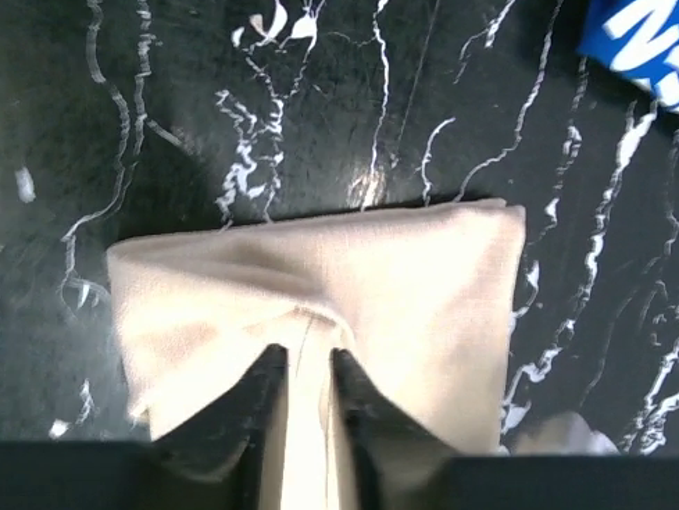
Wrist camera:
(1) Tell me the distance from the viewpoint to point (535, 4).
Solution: 227 mm
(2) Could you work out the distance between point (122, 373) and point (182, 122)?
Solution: 99 mm
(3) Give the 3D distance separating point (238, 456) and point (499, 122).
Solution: 204 mm
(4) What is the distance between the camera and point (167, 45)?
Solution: 179 mm
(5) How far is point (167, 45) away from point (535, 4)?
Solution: 148 mm
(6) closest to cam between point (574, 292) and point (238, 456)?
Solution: Point (238, 456)
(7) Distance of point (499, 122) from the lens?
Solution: 238 mm
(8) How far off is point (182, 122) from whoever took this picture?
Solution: 188 mm
